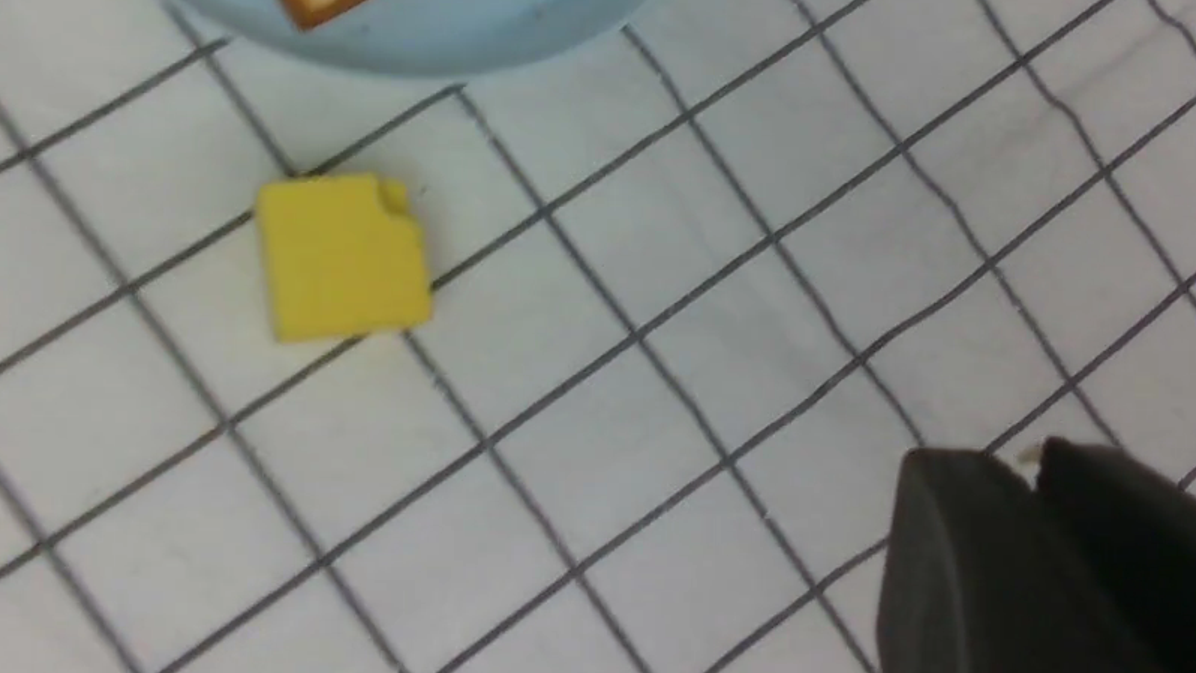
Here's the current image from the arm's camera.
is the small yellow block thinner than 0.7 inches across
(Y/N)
N

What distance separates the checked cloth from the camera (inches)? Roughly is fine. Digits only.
13

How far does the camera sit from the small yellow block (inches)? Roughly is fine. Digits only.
12

